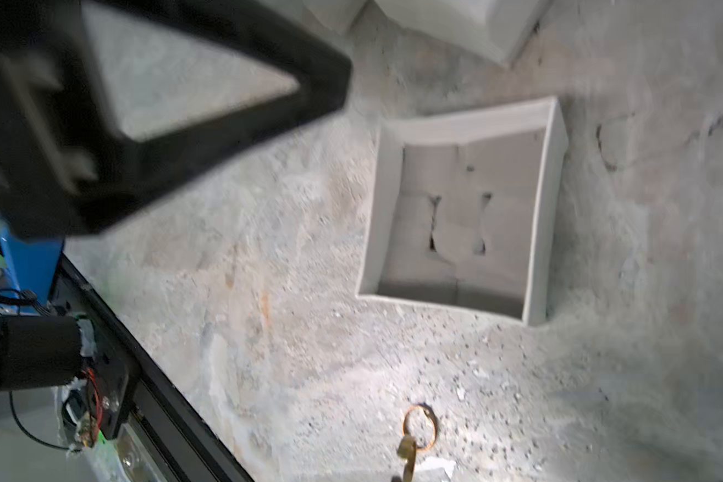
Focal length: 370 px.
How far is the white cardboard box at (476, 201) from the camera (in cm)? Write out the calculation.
Actual size ≈ 8.6 cm
Endpoints: (374, 186), (554, 213)
Size in pixels = √((554 - 374)² + (213 - 186)²) = 182 px
Distance = focal length × actual size / size in pixels = 370 × 8.6 / 182 = 17.5 cm
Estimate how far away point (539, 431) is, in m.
0.151
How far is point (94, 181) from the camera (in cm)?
8.5
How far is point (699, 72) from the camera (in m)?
0.132
